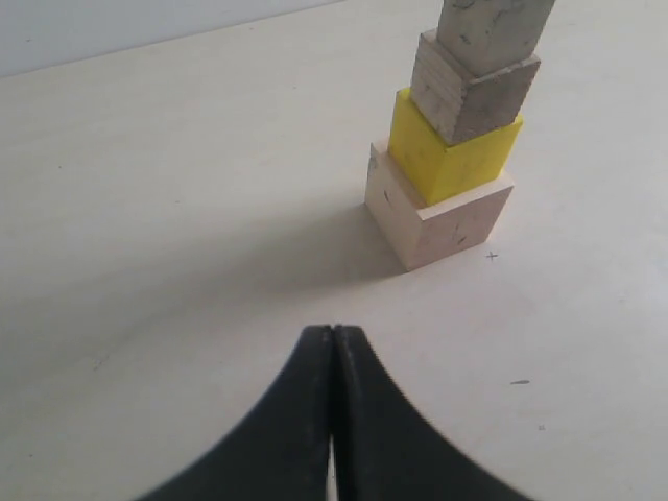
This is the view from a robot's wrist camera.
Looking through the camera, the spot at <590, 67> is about 57 centimetres away.
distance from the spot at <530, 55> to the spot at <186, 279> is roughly 30 centimetres
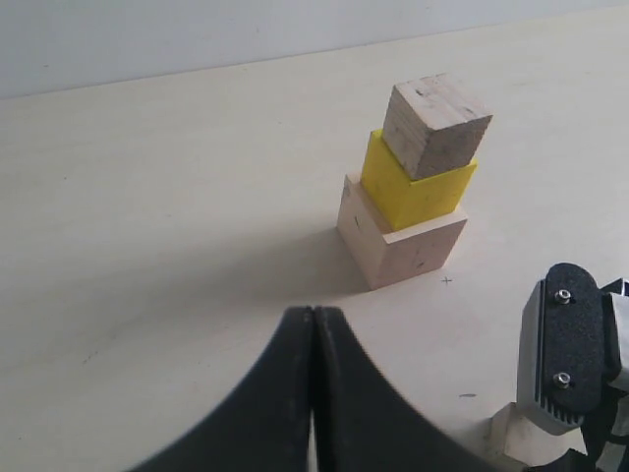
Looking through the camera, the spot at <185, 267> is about 45 centimetres away.
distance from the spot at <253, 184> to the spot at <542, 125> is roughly 37 centimetres
